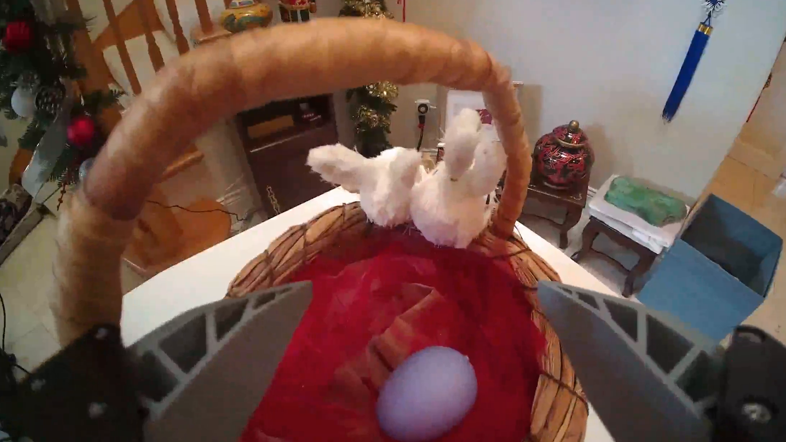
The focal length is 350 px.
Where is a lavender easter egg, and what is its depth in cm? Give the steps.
Location: (426, 393)
Edges: (386, 434), (468, 358)
Size in the image = sqrt((468 - 386)^2 + (434 - 358)^2) = 112 px
Physical size: about 5.3 cm
Depth = focal length * physical size / size in the image = 350 * 5.3 / 112 = 16.6 cm
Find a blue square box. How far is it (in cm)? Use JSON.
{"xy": [708, 287], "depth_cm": 97.7}
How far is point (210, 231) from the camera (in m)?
1.156
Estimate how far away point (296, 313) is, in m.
0.100
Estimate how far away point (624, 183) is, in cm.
123.1
